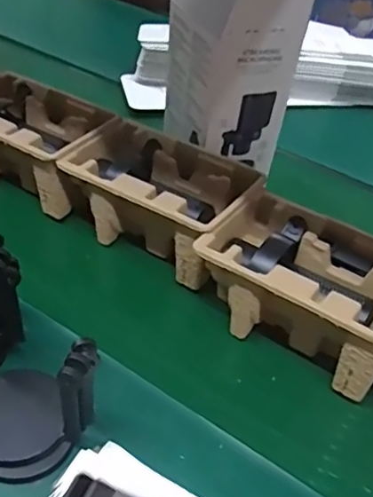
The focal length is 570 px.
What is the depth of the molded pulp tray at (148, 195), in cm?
73.3
